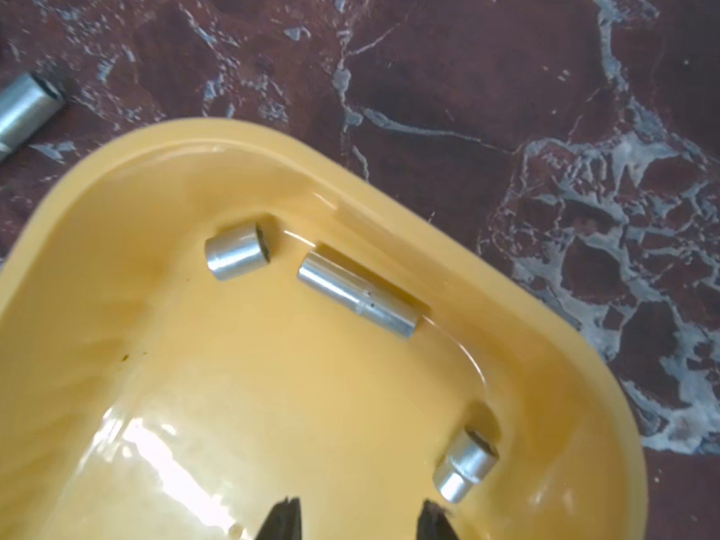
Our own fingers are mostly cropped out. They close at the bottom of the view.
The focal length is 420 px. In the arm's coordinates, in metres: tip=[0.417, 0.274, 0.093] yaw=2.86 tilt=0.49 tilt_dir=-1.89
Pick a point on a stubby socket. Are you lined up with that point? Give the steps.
Stubby socket: at (236, 253)
Going straight down, the gripper lands at: (351, 428)
Offset right in the image ≈ -0.042 m
Offset up in the image ≈ 0.062 m
Image right, in the arm's axes = (cos(yaw), sin(yaw)) = (cos(2.86), sin(2.86)) = (-0.961, 0.278)
Image up, in the arm's axes = (-sin(yaw), cos(yaw)) = (-0.278, -0.961)
Move = offset right × image right + offset up × image up = -0.042 × (-0.961, 0.278) + 0.062 × (-0.278, -0.961) = (0.023, -0.071) m
Goal = tip + move = (0.417, 0.274) + (0.023, -0.071) = (0.440, 0.203) m
Distance to move = √(0.023² + (-0.071)²) = 0.075 m
Lined up (within 0.02 m)? 0.075 ≥ 0.02, so no
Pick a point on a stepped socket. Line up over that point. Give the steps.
Stepped socket: at (465, 463)
Going straight down, the gripper lands at: (351, 428)
Offset right in the image ≈ 0.041 m
Offset up in the image ≈ -0.007 m
Image right, in the arm's axes = (cos(yaw), sin(yaw)) = (cos(2.86), sin(2.86)) = (-0.961, 0.278)
Image up, in the arm's axes = (-sin(yaw), cos(yaw)) = (-0.278, -0.961)
Move = offset right × image right + offset up × image up = 0.041 × (-0.961, 0.278) + (-0.007) × (-0.278, -0.961) = (-0.037, 0.018) m
Goal = tip + move = (0.417, 0.274) + (-0.037, 0.018) = (0.380, 0.292) m
Distance to move = √((-0.037)² + 0.018²) = 0.041 m
Lined up to begin with (within 0.02 m)? 0.041 ≥ 0.02, so no
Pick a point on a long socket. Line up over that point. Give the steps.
Long socket: at (358, 296)
Going straight down, the gripper lands at: (351, 428)
Offset right in the image ≈ 0.002 m
Offset up in the image ≈ 0.047 m
Image right, in the arm's axes = (cos(yaw), sin(yaw)) = (cos(2.86), sin(2.86)) = (-0.961, 0.278)
Image up, in the arm's axes = (-sin(yaw), cos(yaw)) = (-0.278, -0.961)
Move = offset right × image right + offset up × image up = 0.002 × (-0.961, 0.278) + 0.047 × (-0.278, -0.961) = (-0.015, -0.045) m
Goal = tip + move = (0.417, 0.274) + (-0.015, -0.045) = (0.402, 0.229) m
Distance to move = √((-0.015)² + (-0.045)²) = 0.047 m
Lined up to begin with (within 0.02 m)? 0.047 ≥ 0.02, so no
